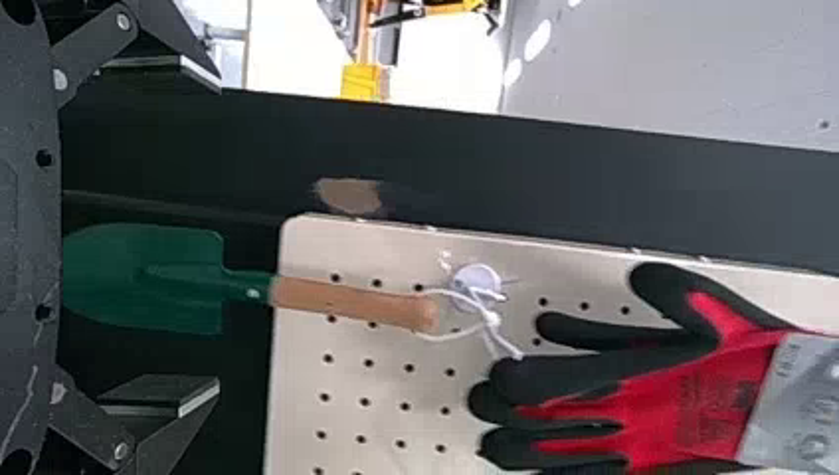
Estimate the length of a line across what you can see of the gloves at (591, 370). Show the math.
Actual span ≈ 13.7 cm
Opposite edges: (489, 377), (769, 358)
Apparent span = √((769 − 489)² + (377 − 358)²) = 281 px
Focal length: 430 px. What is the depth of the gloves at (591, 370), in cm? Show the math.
Depth = focal length × actual span ÷ apparent span = 430 × 13.7 ÷ 281 = 21.0 cm
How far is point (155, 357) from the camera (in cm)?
34.6
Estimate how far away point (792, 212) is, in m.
0.33
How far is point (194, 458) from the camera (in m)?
0.35
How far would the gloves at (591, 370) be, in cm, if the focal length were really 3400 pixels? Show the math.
Depth = focal length × actual span ÷ apparent span = 3400 × 13.7 ÷ 281 = 165.8 cm
